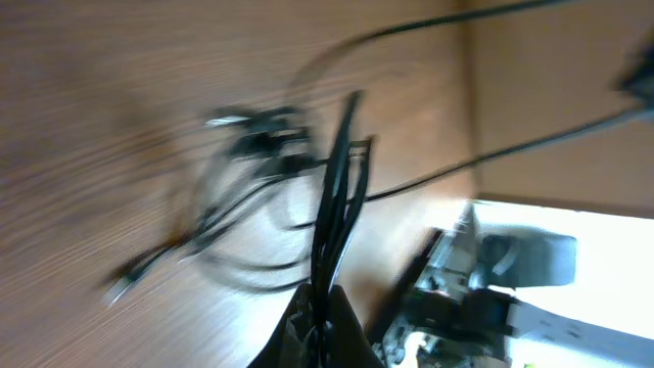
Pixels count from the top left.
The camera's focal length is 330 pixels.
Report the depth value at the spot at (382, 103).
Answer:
46.9 centimeters.
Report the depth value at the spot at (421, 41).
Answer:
56.2 centimeters.
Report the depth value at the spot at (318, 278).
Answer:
8.7 centimeters.
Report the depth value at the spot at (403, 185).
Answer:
53.5 centimeters.
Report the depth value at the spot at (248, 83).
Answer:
28.4 centimeters.
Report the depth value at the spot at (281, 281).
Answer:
32.8 centimeters.
